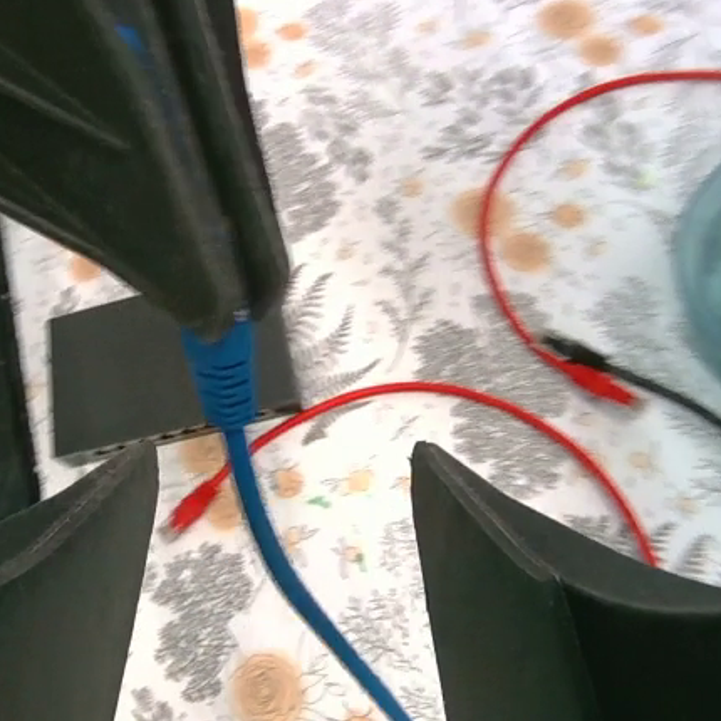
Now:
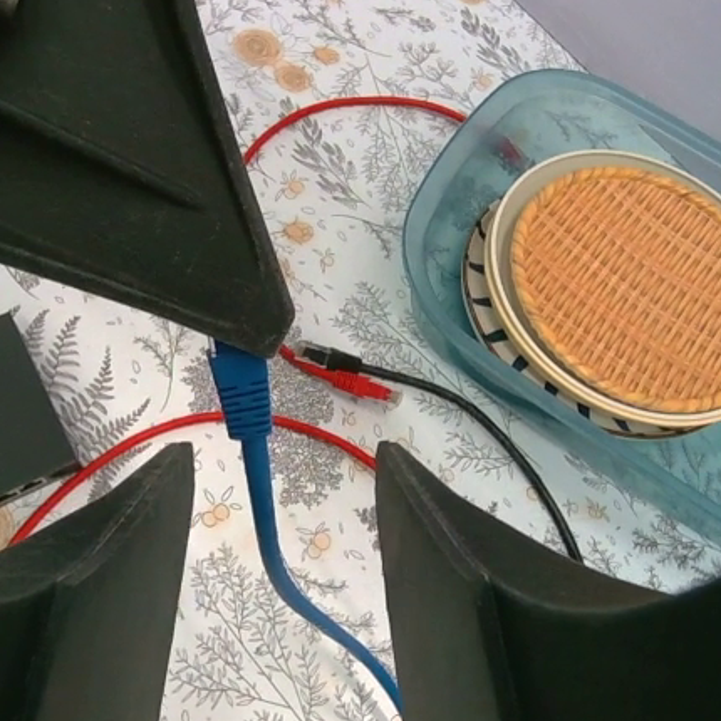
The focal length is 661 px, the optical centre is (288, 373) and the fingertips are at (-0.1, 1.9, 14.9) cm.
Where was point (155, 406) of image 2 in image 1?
[381, 367]
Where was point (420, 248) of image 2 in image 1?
[698, 241]
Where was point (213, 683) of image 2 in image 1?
[378, 640]
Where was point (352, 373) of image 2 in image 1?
[594, 370]
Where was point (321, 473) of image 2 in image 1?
[536, 468]
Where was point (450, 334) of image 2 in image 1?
[720, 347]
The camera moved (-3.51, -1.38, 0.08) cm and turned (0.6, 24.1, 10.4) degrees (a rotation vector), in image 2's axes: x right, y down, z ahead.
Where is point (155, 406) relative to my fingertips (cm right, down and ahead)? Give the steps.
Same point in image 1: (381, 367)
Lens distortion: small
Without the rotation = (381, 367) rotated by (-0.6, -24.1, -10.4) degrees = (97, 383)
Shift in x = 97 - 155 = -58 px
Pixels from centre = 97 - 288 = -191 px
Depth = (focal length * move right - pixels from centre * move ahead) / shift = (661 * (-3.51) - (-191) * 0.08) / (-58) = (-2320.11 - (-15.28)) / (-58) = -2304.83 / (-58) = 39.7 cm
Right of the camera = (x - centre x) * depth / focal length = (155 - 288) * 39.7 / 661 = -8.0 cm
Down from the camera = (y - centre y) * depth / focal length = (406 - 373) * 39.7 / 661 = 2.0 cm
Offset = (right, down, depth) - fingertips = (-8.0, 2.0, 39.7) - (-0.1, 1.9, 14.9) = (-7.9, 0.1, 24.8) cm
Between the fingers? no
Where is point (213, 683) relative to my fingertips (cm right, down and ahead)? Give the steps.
Same point in image 1: (378, 640)
Lens distortion: small
Without the rotation = (378, 640) rotated by (-0.6, -24.1, -10.4) degrees = (145, 657)
Shift in x = 145 - 213 = -68 px
Pixels from centre = 145 - 288 = -143 px
Depth = (focal length * move right - pixels from centre * move ahead) / shift = (661 * (-3.51) - (-143) * 0.08) / (-68) = (-2320.11 - (-11.44)) / (-68) = -2308.67 / (-68) = 34.0 cm
Right of the camera ≈ -3.9 cm
Down from the camera ≈ 16.1 cm
Offset = (right, down, depth) - fingertips = (-3.9, 16.1, 34.0) - (-0.1, 1.9, 14.9) = (-3.8, 14.2, 19.1) cm
Between the fingers? no
